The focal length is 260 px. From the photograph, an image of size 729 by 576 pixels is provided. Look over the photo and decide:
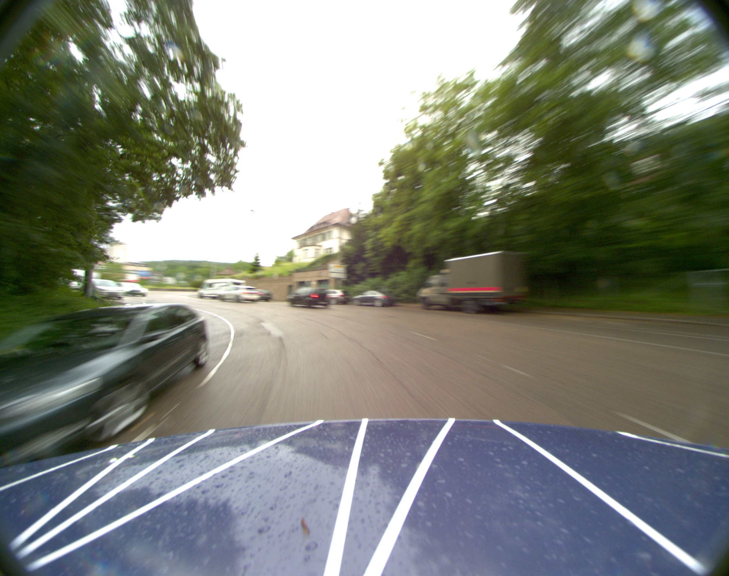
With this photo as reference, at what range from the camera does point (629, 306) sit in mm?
10913

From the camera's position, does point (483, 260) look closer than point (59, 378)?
No

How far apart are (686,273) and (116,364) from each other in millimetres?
19950

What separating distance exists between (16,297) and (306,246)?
41.1 m

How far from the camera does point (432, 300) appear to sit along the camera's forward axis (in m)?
16.0

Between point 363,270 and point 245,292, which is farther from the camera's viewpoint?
point 363,270

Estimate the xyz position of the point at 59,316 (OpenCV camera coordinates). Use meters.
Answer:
(-8.42, 0.71, 7.04)

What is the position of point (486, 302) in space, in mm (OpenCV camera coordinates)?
(5940, 559, 12598)

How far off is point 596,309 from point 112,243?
26583mm

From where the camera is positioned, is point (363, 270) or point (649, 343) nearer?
point (649, 343)

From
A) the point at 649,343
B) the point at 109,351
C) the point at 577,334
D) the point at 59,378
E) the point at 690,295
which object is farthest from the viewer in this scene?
the point at 690,295

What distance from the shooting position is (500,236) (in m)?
14.5

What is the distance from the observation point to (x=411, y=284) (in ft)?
74.7

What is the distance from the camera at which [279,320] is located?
1281 cm

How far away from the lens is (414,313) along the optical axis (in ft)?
51.0

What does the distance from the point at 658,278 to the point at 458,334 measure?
12682 mm

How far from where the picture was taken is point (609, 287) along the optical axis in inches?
528

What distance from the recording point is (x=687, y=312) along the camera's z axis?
30.9 feet

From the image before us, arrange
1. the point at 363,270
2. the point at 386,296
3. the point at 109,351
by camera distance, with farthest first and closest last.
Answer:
the point at 363,270, the point at 386,296, the point at 109,351

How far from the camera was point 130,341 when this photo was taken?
170 inches

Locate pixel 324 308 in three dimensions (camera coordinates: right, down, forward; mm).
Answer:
(-3225, 1326, 19794)

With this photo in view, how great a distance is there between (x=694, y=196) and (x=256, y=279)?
39.9m

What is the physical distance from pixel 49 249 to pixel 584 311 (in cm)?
2058
